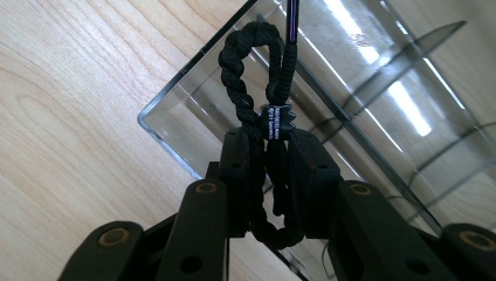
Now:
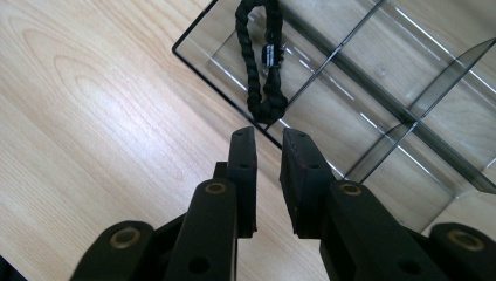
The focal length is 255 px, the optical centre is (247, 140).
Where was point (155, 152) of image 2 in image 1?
[122, 193]
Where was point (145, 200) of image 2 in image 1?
hidden
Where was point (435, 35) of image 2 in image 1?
[461, 96]
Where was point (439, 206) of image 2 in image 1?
hidden
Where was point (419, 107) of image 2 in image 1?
[423, 174]
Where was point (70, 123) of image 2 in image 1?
[16, 151]
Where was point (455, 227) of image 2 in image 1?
on the gripper
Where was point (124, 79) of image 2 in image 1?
[82, 105]
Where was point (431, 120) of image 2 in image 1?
[432, 188]
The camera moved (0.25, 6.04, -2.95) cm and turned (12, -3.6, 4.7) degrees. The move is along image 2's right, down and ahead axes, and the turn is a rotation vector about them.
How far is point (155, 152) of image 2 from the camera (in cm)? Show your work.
Same point in image 1: (122, 193)
Lens distortion: small
With the camera's turn undone = (122, 193) rotated by (-12, 3.6, -4.7) degrees = (140, 260)
Parallax in y = 260 - 152 = 108 px
Pixels from centre = 260 - 140 = 120 px
Depth = (focal length · move down - pixels from centre · move ahead) / parallax = (255 · 6.04 - 120 · (-2.95)) / 108 = (1540.2 - (-354)) / 108 = 1894.2 / 108 = 17.5 cm
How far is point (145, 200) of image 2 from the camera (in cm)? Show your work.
Same point in image 1: hidden, so can't triangulate
Depth ≈ 17.6 cm
